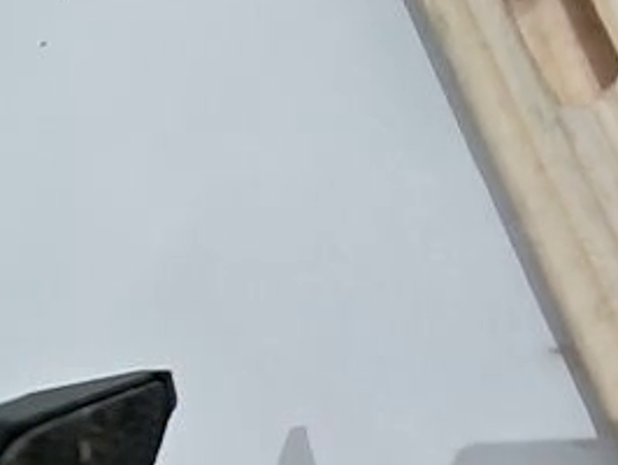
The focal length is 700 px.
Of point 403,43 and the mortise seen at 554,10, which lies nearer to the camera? The mortise seen at 554,10 is in front.
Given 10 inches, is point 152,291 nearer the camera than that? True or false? true
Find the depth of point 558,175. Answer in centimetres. Depth: 11 centimetres.
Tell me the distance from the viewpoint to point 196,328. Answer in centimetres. 16 centimetres from the camera.
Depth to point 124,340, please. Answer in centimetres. Estimated at 17 centimetres.
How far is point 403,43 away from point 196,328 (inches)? 3 inches
